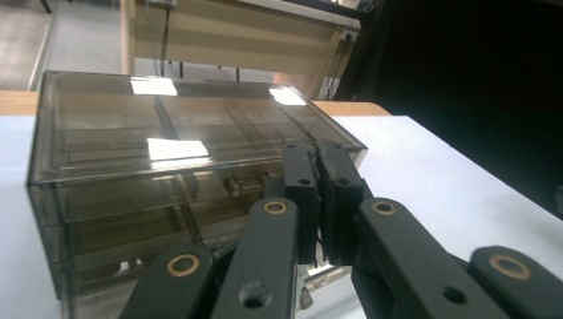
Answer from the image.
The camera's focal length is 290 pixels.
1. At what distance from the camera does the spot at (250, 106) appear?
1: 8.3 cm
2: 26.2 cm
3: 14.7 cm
2: 26.2 cm
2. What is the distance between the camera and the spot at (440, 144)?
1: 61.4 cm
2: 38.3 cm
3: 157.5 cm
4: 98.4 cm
1: 61.4 cm
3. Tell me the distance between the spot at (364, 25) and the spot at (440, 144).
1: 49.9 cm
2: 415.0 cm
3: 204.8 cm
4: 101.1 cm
4: 101.1 cm
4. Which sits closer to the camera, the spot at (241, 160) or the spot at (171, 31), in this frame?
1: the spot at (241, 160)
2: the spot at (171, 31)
1: the spot at (241, 160)
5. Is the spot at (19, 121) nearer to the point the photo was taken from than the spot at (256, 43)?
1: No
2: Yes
2: Yes
